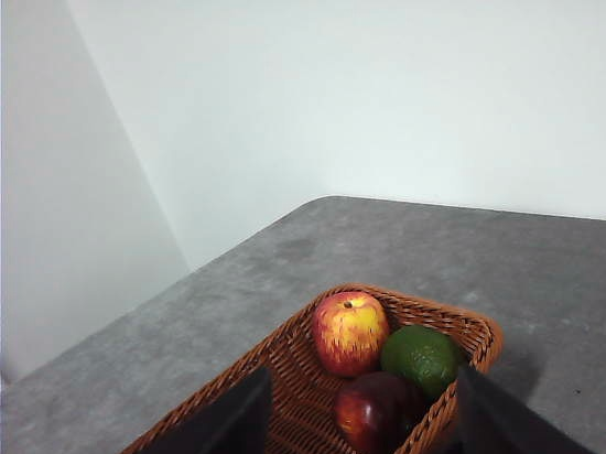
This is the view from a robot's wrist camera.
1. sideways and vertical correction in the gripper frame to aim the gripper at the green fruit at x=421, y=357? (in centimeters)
Right 4.6 cm, down 13.3 cm.
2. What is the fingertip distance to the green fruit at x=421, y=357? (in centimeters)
Approx. 26.5 cm.
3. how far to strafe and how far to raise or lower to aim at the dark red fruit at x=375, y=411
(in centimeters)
Right 0.9 cm, down 14.7 cm.
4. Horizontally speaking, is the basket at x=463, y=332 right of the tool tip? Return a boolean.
True
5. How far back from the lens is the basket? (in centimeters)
Approx. 40.7 cm.
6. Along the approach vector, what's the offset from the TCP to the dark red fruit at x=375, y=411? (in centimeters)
Approx. 17.7 cm.
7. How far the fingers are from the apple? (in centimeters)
Approx. 29.9 cm.
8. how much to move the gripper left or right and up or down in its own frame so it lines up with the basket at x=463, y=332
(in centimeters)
Right 8.3 cm, down 12.8 cm.
